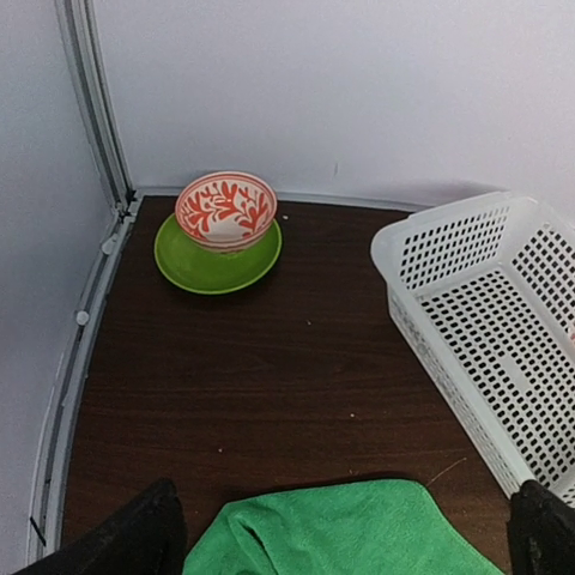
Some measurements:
- my fingertips and the green towel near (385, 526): how far apart?
[a] 26.6 centimeters [b] 12.2 centimeters
- a
